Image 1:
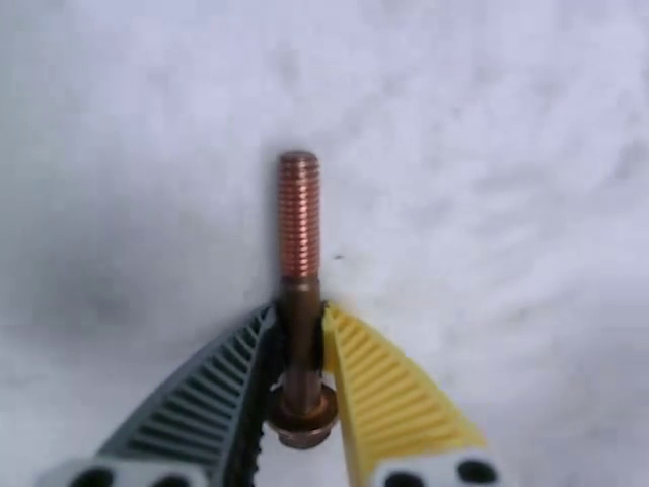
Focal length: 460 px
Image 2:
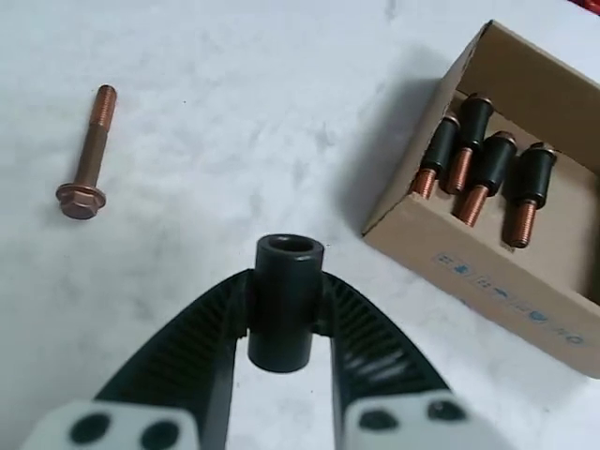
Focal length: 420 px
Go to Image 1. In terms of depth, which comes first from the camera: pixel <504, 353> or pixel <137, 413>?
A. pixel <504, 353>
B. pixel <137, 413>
B
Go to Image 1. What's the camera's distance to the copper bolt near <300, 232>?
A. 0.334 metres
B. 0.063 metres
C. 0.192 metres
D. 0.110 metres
D
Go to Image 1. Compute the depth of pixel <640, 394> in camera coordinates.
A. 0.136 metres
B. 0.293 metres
A
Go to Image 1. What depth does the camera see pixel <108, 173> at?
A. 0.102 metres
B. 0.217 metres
A
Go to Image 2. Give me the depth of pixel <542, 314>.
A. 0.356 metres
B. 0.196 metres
B
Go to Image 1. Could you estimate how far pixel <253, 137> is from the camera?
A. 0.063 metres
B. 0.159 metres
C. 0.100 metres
C
